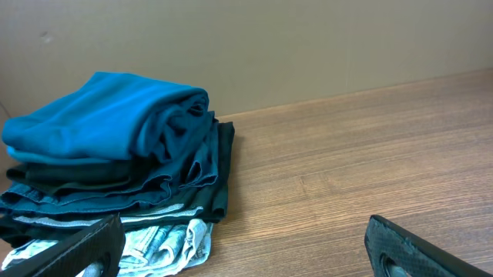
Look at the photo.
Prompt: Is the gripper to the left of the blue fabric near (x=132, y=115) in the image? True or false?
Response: False.

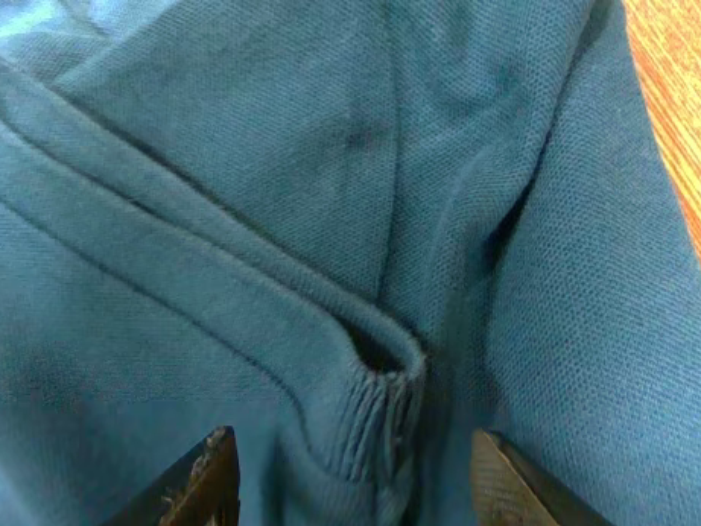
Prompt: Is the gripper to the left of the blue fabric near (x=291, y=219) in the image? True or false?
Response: False.

